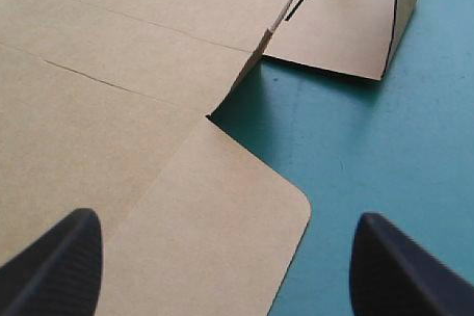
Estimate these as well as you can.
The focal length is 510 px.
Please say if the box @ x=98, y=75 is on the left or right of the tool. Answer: Left
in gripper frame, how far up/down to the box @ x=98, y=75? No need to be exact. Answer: Down: 48 mm
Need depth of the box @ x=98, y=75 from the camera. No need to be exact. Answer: 422 mm
